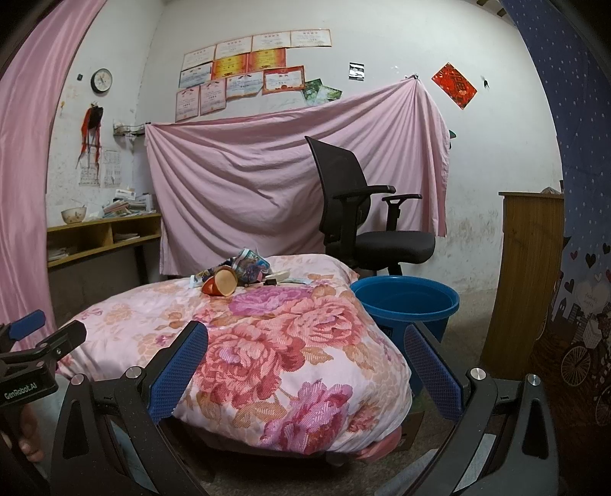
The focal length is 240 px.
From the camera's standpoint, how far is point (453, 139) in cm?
122.3

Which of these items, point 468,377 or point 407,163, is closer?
point 468,377

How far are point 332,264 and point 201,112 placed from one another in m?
1.433

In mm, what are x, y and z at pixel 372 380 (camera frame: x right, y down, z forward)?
(73, 133, 214)

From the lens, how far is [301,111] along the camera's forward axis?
3.864ft

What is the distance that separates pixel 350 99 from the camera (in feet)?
3.830

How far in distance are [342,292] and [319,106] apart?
120.9 cm

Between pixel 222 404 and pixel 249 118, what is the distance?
143.1 cm

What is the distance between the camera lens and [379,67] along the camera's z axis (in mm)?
1156

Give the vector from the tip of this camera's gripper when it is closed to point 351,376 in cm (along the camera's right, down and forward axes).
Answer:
(4.6, 8.3, 7.6)

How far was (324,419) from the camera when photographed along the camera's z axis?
16.0 centimetres

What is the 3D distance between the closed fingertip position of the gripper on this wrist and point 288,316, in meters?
0.195

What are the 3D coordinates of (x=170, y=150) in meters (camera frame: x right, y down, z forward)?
(-0.863, -0.676, 1.242)

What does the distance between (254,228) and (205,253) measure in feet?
1.139

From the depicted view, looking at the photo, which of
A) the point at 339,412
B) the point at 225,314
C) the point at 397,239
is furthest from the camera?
the point at 397,239

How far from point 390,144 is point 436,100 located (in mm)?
565

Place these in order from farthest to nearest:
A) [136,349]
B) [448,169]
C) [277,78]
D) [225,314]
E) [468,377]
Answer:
[277,78], [448,169], [225,314], [136,349], [468,377]

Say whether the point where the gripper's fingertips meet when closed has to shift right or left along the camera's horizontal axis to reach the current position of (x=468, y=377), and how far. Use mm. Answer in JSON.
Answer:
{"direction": "right", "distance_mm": 58}

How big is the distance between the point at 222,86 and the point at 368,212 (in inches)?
50.83

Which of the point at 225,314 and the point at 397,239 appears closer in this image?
the point at 225,314

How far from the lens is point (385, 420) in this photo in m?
0.215

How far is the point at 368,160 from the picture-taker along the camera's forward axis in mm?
1270

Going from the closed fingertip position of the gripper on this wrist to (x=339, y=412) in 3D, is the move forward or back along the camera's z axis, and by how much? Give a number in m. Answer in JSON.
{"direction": "forward", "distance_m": 0.042}

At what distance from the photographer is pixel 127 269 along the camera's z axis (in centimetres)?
134.3

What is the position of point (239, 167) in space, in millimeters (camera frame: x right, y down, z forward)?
(-371, -506, 1272)

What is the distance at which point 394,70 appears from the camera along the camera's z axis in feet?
3.777

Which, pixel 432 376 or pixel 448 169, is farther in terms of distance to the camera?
pixel 448 169
